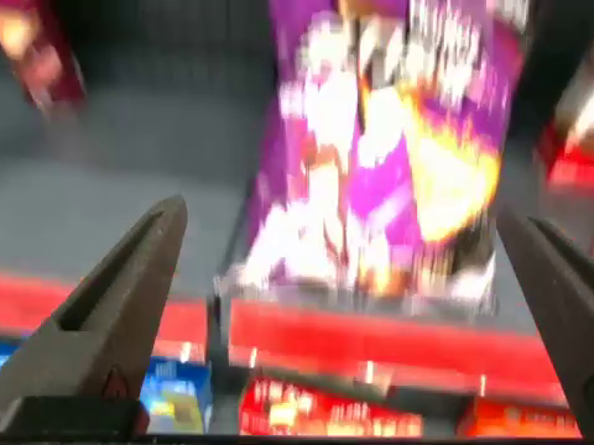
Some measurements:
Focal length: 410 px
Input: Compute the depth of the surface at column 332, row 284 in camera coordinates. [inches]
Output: 9.9 in
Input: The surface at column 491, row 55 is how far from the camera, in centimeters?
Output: 24.7 cm
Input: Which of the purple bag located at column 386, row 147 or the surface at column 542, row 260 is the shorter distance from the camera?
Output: the surface at column 542, row 260
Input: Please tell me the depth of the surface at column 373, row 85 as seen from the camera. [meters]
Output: 0.229 m
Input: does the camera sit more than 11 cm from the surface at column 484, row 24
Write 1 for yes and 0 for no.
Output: 1
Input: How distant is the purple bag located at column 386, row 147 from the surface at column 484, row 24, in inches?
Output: 4.0 in
